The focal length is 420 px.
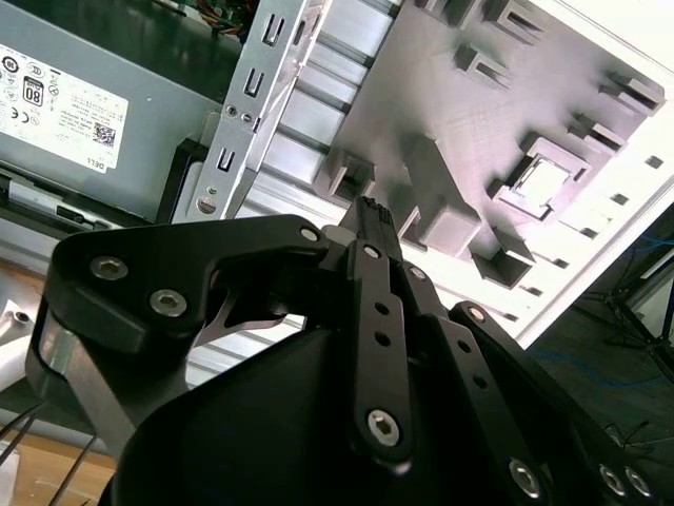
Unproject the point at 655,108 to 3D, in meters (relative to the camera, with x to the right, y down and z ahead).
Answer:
(0.240, -0.107, 0.309)

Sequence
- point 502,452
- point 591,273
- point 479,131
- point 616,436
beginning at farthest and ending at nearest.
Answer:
point 616,436, point 591,273, point 479,131, point 502,452

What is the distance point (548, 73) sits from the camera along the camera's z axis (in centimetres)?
32.1

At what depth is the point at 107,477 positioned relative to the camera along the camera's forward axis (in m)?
0.865

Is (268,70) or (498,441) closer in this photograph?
(498,441)

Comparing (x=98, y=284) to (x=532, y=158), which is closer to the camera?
(x=98, y=284)

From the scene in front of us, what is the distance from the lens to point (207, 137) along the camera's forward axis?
0.659 feet

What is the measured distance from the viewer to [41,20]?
0.585 feet

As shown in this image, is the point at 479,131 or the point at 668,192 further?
the point at 668,192

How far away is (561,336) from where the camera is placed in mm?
1571

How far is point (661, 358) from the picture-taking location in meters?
1.103

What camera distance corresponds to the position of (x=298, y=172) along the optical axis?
379 millimetres

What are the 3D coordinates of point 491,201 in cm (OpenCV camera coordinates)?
(14.2, -4.5, 37.9)

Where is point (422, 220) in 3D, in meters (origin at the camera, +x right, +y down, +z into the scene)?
(0.053, -0.018, 0.252)

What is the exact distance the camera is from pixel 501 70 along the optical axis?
0.995 feet

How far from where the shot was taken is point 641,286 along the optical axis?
4.318ft

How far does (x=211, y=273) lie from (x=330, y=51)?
0.288 metres

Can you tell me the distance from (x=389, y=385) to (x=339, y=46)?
0.309 metres

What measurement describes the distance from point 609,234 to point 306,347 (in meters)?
0.419

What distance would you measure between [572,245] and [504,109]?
163 millimetres

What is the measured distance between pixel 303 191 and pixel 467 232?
189 millimetres

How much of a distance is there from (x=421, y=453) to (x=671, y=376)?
1.358 metres

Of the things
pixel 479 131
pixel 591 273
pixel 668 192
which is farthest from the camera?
pixel 591 273
